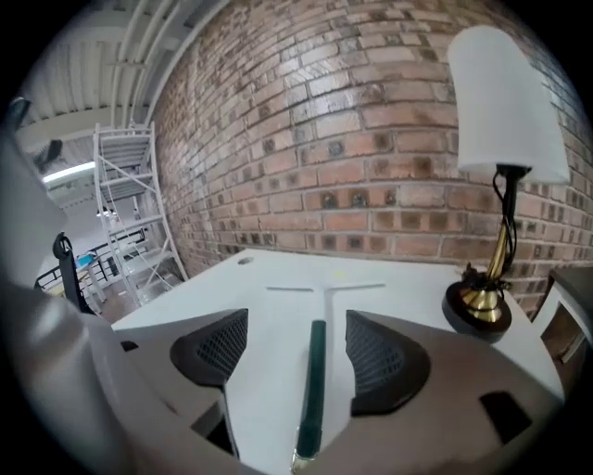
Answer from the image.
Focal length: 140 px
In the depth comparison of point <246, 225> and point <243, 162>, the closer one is point <243, 162>.
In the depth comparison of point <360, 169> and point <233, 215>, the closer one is point <360, 169>.
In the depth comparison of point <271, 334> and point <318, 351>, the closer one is point <318, 351>.
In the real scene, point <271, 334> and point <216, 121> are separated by seventy-seven centimetres, point to point.
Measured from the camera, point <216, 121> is forty-five centimetres away.
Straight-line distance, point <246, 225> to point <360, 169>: forty-six centimetres.
